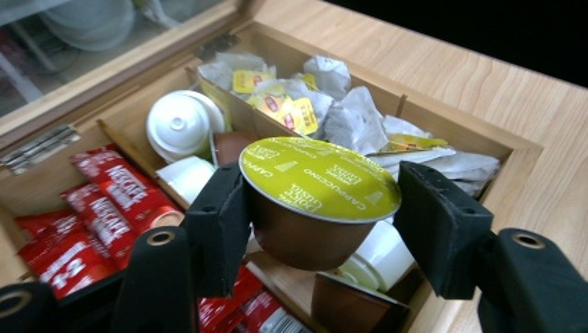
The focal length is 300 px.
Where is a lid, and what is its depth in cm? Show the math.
Location: (311, 175)
Edge pixels: (241, 160), (399, 199)
Apparent span = sqrt((399 - 241)^2 + (199 - 160)^2) = 163 px
Real span ≈ 4.7 cm
Distance = focal length * real span / apparent span = 300 * 4.7 / 163 = 8.7 cm
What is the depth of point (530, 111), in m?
0.282
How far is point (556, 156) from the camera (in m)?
0.251
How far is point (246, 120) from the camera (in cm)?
20.2
